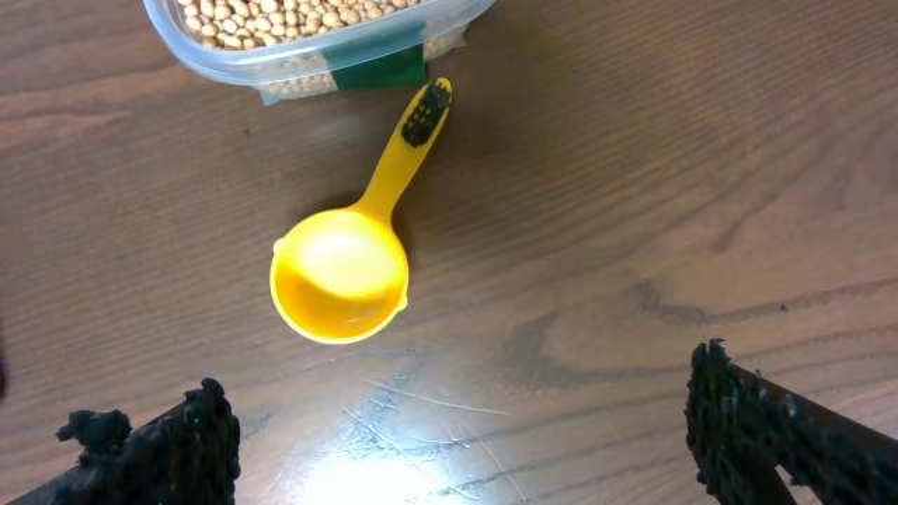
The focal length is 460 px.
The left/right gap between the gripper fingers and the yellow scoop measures 0.05 m to the left.
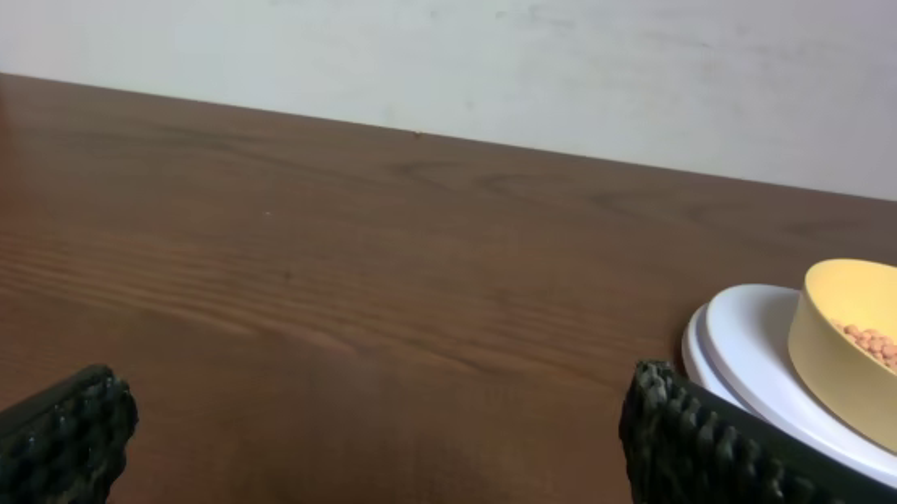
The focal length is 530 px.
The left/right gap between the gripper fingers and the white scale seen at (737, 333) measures 0.21 m to the right.
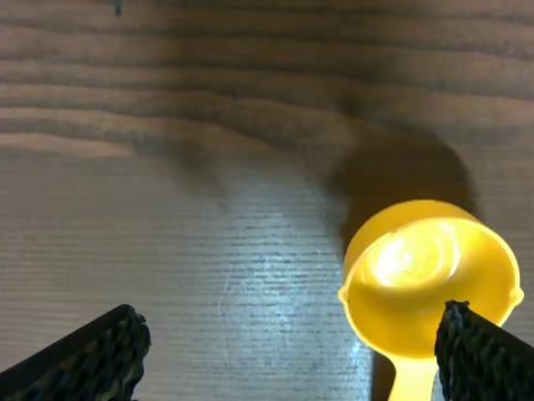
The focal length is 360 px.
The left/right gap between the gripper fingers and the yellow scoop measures 0.06 m to the right.
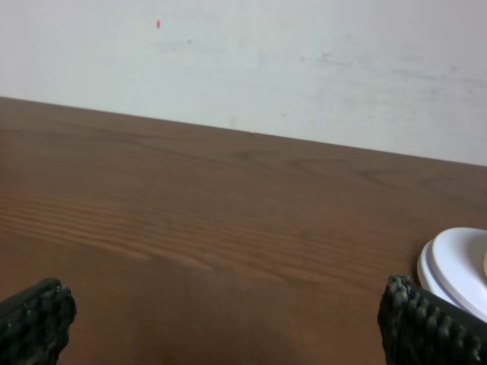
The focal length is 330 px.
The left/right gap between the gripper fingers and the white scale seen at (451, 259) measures 0.21 m to the right.
